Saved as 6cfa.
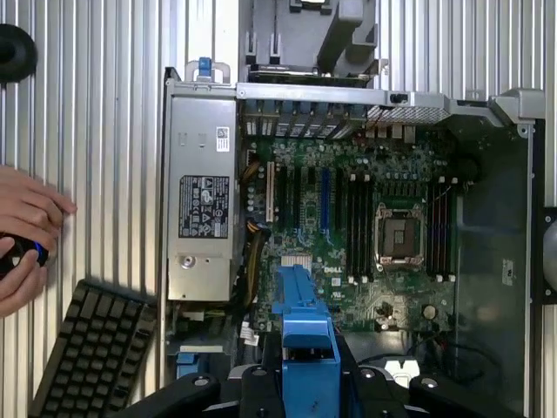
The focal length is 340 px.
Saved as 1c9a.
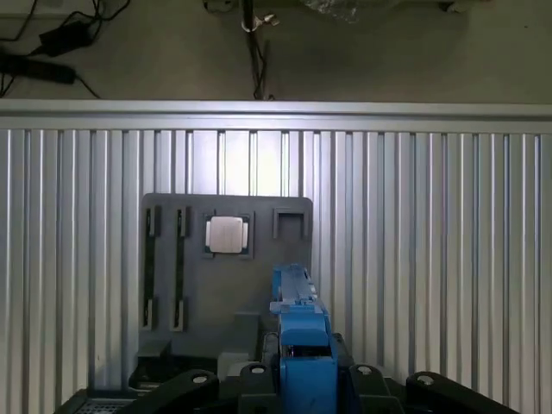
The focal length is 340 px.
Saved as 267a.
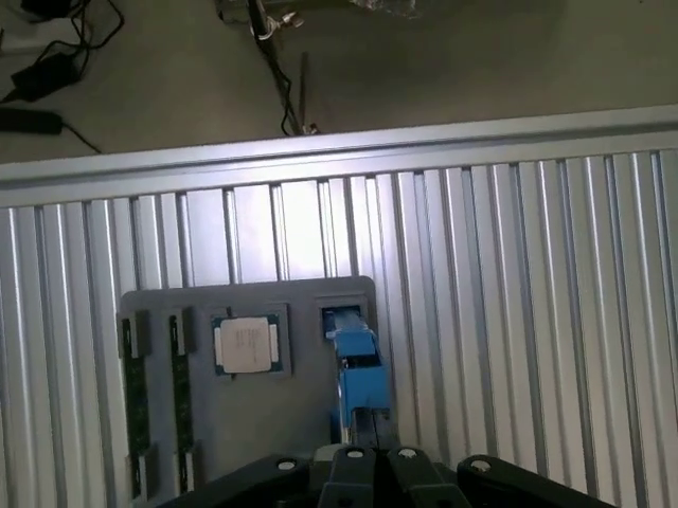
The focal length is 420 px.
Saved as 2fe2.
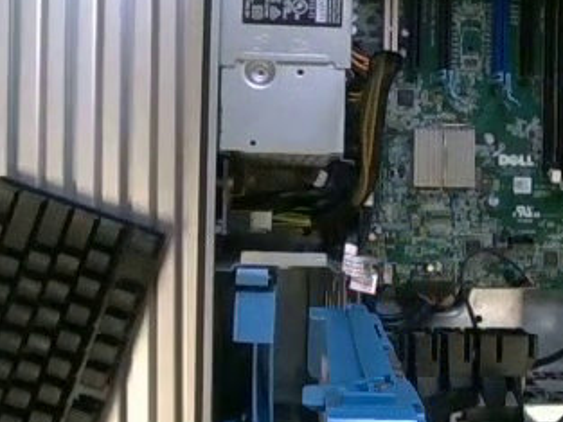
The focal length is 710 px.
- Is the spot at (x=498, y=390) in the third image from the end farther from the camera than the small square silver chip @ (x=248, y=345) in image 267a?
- Yep.
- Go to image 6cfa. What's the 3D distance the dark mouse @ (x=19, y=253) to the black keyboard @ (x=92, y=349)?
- 167 millimetres.
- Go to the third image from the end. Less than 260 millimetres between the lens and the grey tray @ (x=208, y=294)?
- Nope.
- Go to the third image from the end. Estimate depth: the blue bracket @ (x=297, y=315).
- 119 millimetres.
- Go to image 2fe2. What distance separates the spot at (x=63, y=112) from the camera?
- 515 millimetres.
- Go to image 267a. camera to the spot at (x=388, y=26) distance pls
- 1192 millimetres.
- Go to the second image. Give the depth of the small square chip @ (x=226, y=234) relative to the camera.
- 395 millimetres.
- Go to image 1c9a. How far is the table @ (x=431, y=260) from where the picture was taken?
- 420 millimetres.
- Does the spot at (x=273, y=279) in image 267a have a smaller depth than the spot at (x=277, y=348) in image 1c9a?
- Nope.
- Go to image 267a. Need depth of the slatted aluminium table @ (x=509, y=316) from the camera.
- 342 millimetres.
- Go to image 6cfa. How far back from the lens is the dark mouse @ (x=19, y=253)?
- 468 millimetres.
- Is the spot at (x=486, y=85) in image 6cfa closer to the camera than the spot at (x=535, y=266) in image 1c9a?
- Nope.
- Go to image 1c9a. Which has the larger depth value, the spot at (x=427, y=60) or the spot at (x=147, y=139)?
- The spot at (x=427, y=60).
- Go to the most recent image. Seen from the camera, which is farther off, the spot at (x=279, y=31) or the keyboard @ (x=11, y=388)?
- The keyboard @ (x=11, y=388).
